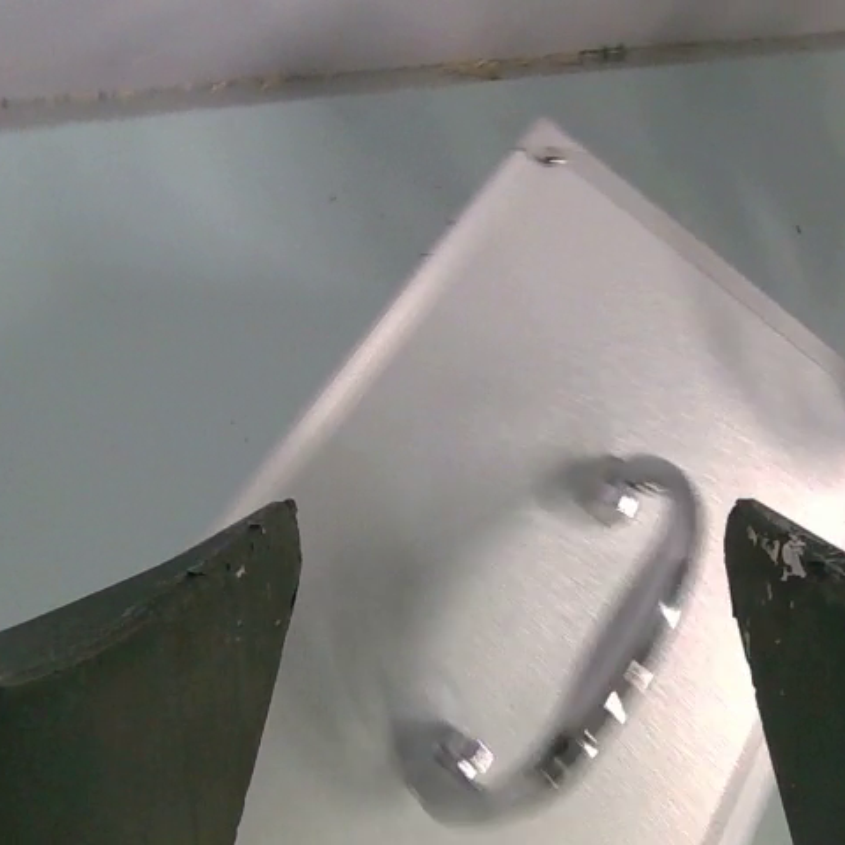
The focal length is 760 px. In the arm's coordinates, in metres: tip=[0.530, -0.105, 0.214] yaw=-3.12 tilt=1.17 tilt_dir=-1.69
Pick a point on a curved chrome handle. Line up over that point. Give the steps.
Curved chrome handle: at (442, 756)
Where the gripper would land: (455, 546)
Error right in the image ≈ -0.002 m
Error up in the image ≈ -0.049 m
Image right, in the arm's axes = (cos(yaw), sin(yaw)) = (cos(-3.12), sin(-3.12)) = (-1.000, -0.022)
Image up, in the arm's axes = (-sin(yaw), cos(yaw)) = (0.022, -1.000)
Move = error right × image right + error up × image up = -0.002 × (-1.000, -0.022) + (-0.049) × (0.022, -1.000) = (0.001, 0.049) m
Target = tip + move = (0.530, -0.105) + (0.001, 0.049) = (0.531, -0.056) m
Length of the move = √(0.001² + 0.049²) = 0.049 m
Already lined up (within 0.02 m)? 0.049 ≥ 0.02, so no
